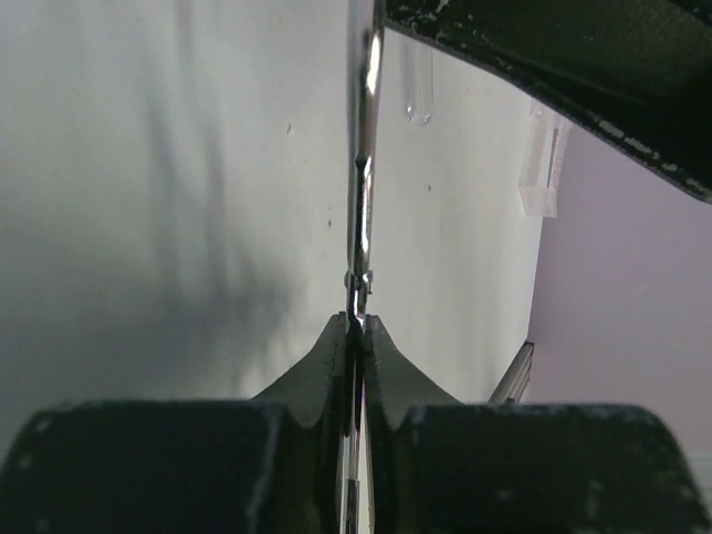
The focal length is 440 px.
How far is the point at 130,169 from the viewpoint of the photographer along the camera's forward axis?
0.096 m

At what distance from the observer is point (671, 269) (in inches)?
27.71

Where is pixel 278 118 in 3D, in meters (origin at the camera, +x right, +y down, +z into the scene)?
(-0.025, -0.048, 0.136)

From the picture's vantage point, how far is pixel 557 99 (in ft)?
0.246

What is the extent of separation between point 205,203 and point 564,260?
2.536ft

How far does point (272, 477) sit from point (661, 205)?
83.5 centimetres

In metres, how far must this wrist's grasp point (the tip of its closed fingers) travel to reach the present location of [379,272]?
0.068

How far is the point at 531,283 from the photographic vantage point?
27.34 inches

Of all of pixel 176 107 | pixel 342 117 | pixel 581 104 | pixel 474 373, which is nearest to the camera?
pixel 581 104

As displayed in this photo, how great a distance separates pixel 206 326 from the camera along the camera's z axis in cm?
12.2

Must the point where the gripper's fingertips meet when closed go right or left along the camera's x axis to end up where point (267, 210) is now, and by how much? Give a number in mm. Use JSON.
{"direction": "left", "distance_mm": 27}

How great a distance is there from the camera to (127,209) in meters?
0.097

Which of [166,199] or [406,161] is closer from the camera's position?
[166,199]

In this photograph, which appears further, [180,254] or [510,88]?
[510,88]

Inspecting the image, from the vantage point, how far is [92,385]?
0.314 ft

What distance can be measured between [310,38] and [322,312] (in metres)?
0.098

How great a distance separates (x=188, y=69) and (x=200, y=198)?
0.031 m

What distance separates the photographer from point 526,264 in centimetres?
63.0

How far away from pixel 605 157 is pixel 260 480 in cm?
82.6

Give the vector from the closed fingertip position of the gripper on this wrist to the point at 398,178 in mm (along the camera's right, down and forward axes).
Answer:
(21, -64, 69)

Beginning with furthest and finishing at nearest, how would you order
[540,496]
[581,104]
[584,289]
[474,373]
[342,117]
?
[584,289] > [474,373] > [342,117] > [581,104] > [540,496]

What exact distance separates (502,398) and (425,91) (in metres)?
0.493

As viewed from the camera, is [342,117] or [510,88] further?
[510,88]

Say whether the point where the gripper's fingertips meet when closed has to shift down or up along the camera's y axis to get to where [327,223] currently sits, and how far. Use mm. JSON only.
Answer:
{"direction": "up", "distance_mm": 36}

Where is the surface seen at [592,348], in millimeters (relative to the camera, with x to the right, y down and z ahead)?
(421, 141, 781)

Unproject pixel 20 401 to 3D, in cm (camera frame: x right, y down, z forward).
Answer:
(-6.6, 2.5, 8.3)

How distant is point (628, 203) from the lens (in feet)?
2.344
